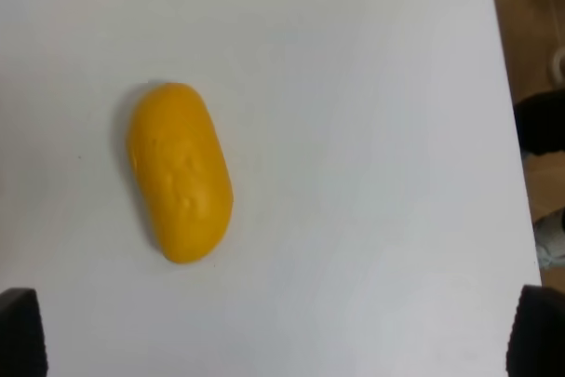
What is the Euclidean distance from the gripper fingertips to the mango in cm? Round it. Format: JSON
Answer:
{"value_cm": 24}
